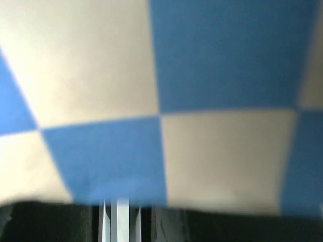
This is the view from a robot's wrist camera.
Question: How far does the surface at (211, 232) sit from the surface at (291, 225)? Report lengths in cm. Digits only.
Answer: 1.1

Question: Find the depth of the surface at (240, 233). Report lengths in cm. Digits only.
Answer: 3.2

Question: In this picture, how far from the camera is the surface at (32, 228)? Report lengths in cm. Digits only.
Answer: 4.0

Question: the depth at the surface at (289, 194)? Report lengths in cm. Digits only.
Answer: 3.5

